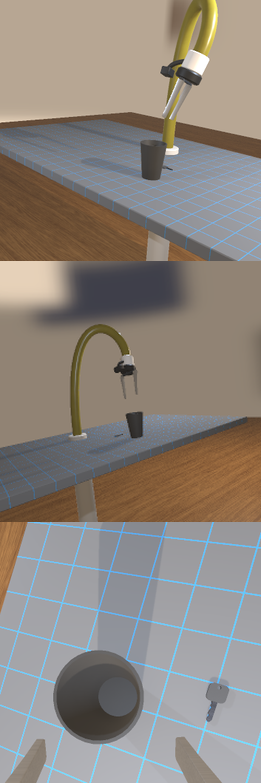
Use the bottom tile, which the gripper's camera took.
The side-to-side move that centers the gripper on the key at x=216, y=697 is 4.9 inches to the right.
Laterally, the cup at x=98, y=697 lies away from the gripper tips by 0.5 inches to the left.
Measured along the approach axis, the fingertips are short of the key at x=216, y=697 by 6.1 inches.
